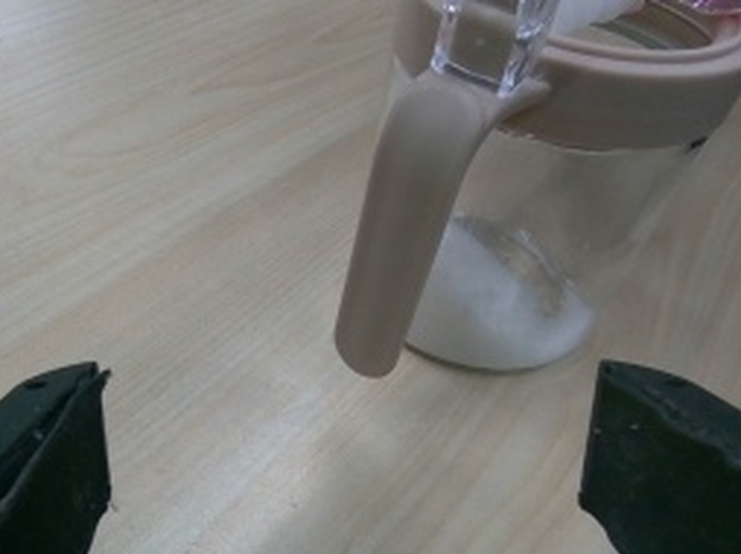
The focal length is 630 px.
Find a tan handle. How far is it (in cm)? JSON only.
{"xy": [444, 112], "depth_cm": 11.2}
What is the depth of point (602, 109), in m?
0.120
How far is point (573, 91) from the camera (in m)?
0.119
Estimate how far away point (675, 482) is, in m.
0.077
